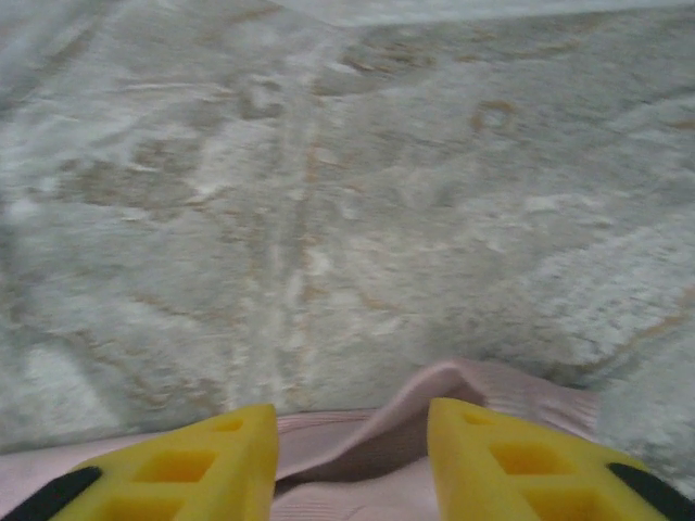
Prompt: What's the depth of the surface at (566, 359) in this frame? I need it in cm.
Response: 13.8 cm

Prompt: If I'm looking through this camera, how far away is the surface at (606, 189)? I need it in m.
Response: 0.135 m

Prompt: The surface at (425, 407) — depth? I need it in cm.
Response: 14.8 cm

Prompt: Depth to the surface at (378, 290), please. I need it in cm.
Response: 16.7 cm

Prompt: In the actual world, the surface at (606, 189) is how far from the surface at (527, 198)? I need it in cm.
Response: 2.4 cm

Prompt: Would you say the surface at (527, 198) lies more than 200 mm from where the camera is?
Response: no

